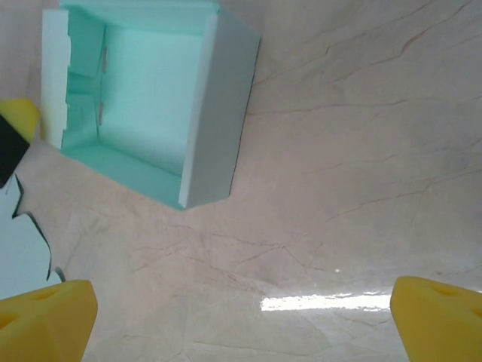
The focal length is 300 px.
Should the hand be moved left or right to match up with the box at column 151, row 99?
(a) left
(b) right
Answer: (a) left
My camera shows the box at column 151, row 99; should I move up or down in this frame to point straight at it?
(a) down
(b) up
Answer: (b) up
